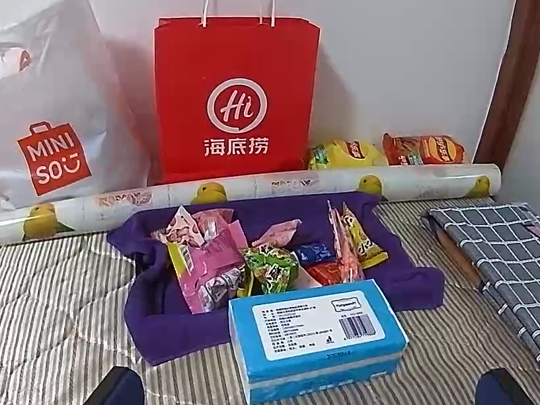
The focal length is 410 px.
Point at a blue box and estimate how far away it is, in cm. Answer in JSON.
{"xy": [322, 338], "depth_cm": 36.4}
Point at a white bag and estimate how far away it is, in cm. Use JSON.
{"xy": [36, 93], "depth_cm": 39.0}
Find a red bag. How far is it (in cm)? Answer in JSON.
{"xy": [234, 81], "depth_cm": 51.5}
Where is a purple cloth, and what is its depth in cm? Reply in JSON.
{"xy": [160, 323], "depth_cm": 38.0}
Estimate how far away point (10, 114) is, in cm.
39.7
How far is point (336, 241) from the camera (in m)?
0.494
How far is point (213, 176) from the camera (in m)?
0.604
